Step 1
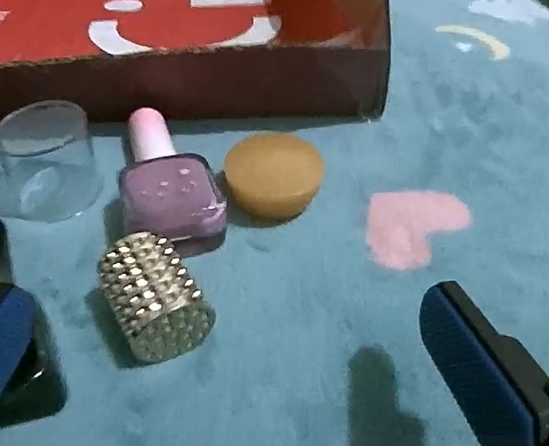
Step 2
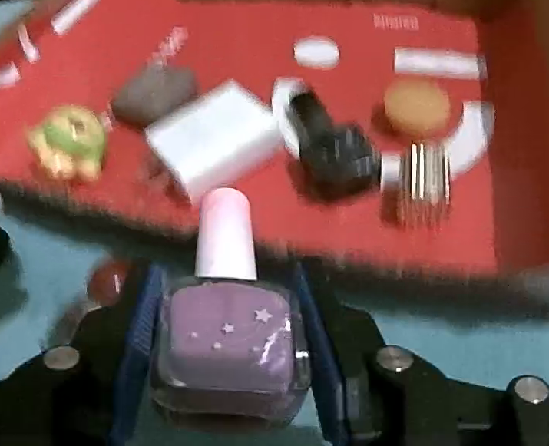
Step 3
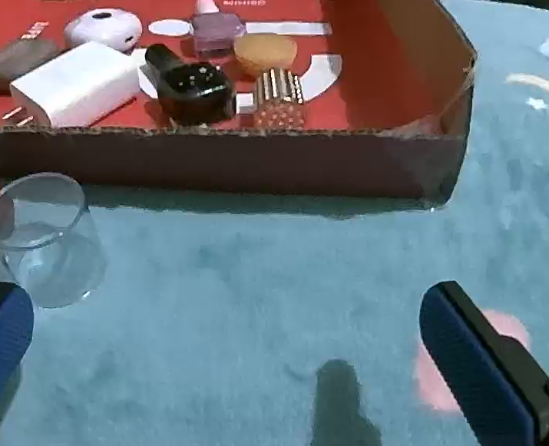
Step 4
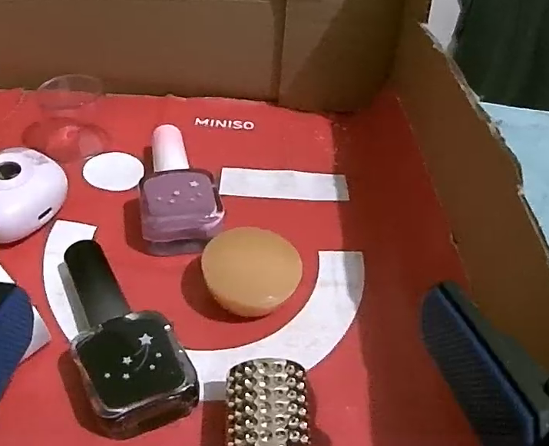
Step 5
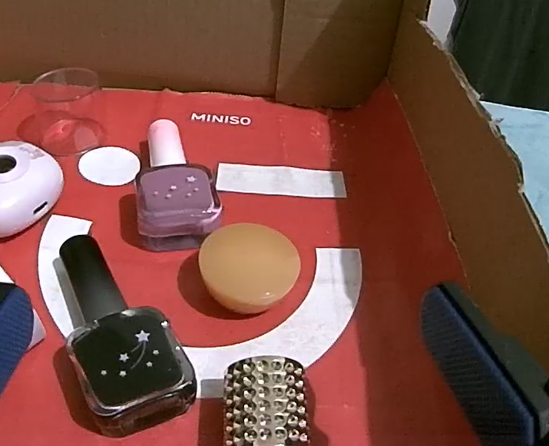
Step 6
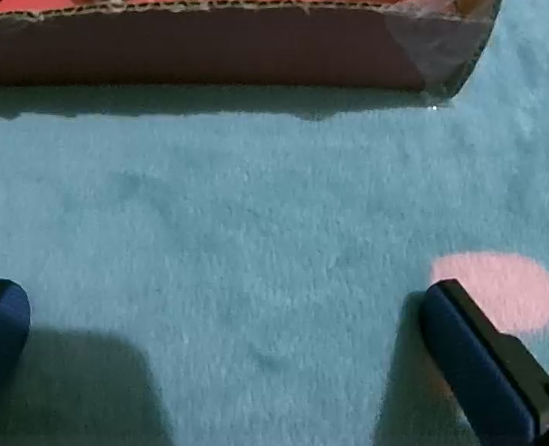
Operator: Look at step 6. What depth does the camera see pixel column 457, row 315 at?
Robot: 3.8 inches from the camera.
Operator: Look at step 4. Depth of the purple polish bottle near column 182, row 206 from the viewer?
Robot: I'd say 7.6 inches.
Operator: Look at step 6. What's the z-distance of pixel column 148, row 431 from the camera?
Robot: Looks like 3.8 inches.
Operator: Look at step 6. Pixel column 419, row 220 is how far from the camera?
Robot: Depth: 5.0 inches.
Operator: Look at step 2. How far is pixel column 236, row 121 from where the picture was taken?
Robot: Its depth is about 9.2 inches.
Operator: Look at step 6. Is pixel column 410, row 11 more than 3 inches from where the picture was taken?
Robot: Yes
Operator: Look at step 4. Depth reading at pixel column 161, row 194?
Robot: The depth is 7.7 inches.
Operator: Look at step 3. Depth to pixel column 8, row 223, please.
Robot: About 5.7 inches from the camera.
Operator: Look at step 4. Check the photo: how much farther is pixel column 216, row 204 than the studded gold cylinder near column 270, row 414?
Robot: Estimated 2.7 inches.
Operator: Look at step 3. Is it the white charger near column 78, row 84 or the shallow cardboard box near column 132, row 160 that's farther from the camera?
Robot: The white charger is farther.
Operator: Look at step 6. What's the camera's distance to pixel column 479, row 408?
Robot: The camera is 3.3 inches from pixel column 479, row 408.
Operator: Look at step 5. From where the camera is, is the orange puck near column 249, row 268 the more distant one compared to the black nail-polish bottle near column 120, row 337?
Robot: Yes
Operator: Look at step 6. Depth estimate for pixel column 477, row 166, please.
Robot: That's 5.4 inches.
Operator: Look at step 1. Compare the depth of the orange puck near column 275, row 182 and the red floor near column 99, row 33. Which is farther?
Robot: The more distant is the red floor.
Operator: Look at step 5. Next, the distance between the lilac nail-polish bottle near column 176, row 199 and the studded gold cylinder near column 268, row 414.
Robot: Roughly 3.9 inches.
